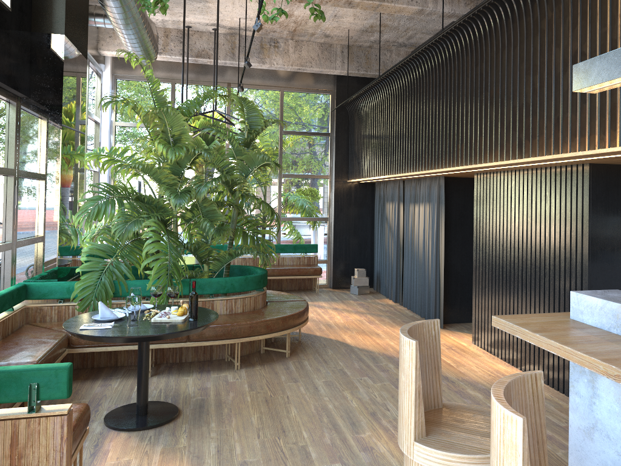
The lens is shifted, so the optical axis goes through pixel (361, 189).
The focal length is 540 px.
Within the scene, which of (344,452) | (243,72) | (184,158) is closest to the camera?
(344,452)

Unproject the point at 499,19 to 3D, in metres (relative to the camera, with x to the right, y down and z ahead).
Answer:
(1.26, -1.56, 4.93)

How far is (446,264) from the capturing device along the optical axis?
7.43 metres

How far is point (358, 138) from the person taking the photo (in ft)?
31.7

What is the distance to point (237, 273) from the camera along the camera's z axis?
6707 mm

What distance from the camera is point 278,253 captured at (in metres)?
9.94

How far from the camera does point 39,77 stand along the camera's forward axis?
527cm

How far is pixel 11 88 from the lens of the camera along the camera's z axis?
4817 millimetres

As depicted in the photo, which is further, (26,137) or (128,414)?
(26,137)

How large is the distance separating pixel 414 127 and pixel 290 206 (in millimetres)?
3891

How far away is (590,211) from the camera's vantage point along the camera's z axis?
4.50 m

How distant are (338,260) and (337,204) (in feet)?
3.46

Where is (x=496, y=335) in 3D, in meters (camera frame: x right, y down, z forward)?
(1.47, 1.59, 5.88)

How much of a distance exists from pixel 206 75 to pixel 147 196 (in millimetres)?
4273

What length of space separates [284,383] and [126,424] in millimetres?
1412

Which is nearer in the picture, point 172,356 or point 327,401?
point 327,401

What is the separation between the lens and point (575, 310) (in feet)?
9.65

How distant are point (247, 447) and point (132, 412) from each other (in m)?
1.10

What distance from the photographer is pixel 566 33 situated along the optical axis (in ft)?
13.3

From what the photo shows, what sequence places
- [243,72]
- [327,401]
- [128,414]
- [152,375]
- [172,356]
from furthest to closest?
[243,72]
[172,356]
[152,375]
[327,401]
[128,414]

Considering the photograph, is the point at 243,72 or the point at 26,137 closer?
the point at 26,137

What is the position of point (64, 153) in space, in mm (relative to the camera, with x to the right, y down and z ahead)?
(-3007, -365, 5444)

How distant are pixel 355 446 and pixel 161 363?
2647 millimetres
